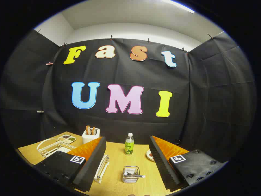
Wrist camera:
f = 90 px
point (107, 78) to the small plate at (149, 155) depth separation (centimetres): 35.3
the divided tray at (66, 138) depth (centimetres): 57.6
estimated depth of point (169, 145) (centimetres): 9.6
